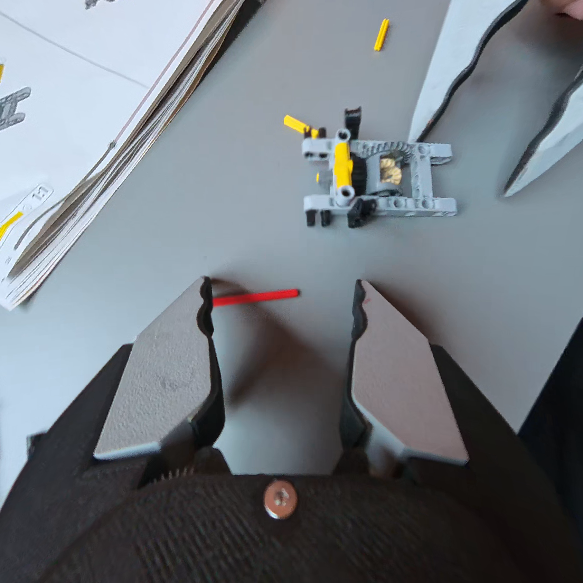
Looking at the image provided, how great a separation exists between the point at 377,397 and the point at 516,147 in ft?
0.64

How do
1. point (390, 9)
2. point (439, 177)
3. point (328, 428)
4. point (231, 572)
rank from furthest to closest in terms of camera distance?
point (390, 9) > point (439, 177) > point (328, 428) > point (231, 572)

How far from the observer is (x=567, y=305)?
15.5 centimetres

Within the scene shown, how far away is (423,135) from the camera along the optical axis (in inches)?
6.58

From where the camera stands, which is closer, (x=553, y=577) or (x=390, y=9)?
(x=553, y=577)

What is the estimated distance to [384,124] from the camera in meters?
0.18

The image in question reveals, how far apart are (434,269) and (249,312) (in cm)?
10.6

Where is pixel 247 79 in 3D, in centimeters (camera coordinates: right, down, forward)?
(-2.9, -13.7, 18.8)

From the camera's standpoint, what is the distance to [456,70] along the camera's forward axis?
145 mm

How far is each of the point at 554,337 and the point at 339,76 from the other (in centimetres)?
20.1

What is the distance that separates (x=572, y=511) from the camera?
0.16 metres

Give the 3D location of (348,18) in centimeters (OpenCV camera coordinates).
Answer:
(3.9, -18.7, 20.3)

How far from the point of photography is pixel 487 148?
180 millimetres

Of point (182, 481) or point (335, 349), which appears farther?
point (335, 349)

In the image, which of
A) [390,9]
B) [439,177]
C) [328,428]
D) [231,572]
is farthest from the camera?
[390,9]

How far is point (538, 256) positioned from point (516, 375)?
6.9cm

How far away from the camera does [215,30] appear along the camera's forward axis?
18.3cm

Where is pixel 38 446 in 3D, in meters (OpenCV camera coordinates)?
(-0.056, 0.035, 0.058)

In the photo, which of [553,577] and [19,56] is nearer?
[553,577]

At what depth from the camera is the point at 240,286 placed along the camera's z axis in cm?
15.3

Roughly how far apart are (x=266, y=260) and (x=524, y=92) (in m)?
0.20

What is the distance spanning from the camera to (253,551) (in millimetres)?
41

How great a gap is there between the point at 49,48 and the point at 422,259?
0.882 ft
